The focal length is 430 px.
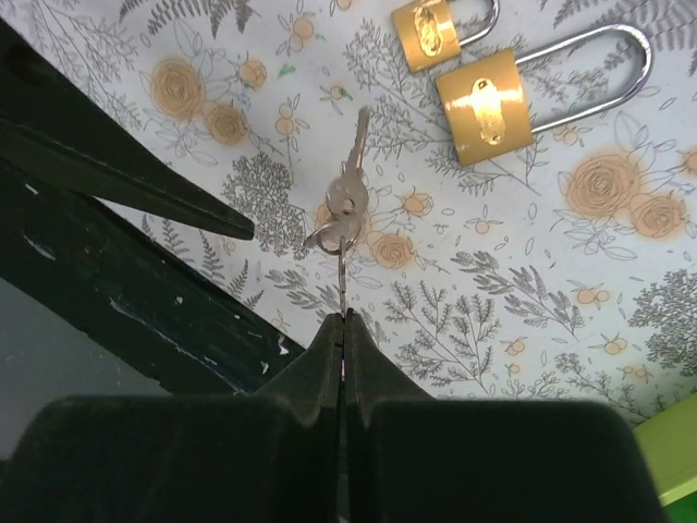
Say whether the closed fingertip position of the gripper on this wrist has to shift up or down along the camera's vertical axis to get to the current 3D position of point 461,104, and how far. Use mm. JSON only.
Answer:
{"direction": "up", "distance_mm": 115}

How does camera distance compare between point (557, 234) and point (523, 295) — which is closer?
point (557, 234)

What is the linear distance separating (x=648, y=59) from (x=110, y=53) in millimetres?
339

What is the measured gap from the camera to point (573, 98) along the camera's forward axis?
0.25m

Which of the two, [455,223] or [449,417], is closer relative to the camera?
[449,417]

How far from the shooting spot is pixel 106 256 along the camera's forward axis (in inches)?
14.13

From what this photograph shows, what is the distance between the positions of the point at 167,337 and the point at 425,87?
0.29 metres

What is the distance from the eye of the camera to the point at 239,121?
0.29 meters

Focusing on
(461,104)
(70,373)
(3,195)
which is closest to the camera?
(461,104)

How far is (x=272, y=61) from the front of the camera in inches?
10.84

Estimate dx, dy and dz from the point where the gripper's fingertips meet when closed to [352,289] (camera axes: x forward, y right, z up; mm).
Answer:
(178, 4, 2)

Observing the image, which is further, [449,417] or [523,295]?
[523,295]

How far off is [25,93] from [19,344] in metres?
0.43

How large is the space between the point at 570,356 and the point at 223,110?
0.31m

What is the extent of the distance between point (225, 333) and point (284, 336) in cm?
5.4

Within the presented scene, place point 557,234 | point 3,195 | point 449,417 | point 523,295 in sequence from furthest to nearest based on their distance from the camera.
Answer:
point 3,195, point 523,295, point 557,234, point 449,417

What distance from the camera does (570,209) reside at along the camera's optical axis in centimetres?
27.7

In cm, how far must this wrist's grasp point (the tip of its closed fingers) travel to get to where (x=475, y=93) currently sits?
17.2

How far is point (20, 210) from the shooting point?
1.173 ft

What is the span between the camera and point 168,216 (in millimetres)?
142

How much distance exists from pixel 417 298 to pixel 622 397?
17.4 centimetres

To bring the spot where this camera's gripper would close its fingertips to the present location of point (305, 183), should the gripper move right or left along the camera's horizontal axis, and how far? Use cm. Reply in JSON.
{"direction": "left", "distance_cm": 2.9}

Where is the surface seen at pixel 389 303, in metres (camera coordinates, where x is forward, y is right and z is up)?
(0.327, 0.031, -0.028)

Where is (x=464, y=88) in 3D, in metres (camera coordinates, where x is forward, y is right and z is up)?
(0.248, 0.067, 0.104)

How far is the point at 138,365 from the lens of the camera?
397 millimetres

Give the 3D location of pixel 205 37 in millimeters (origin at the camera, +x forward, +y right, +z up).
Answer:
(277, -94, 149)

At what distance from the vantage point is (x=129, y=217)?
33.8 cm
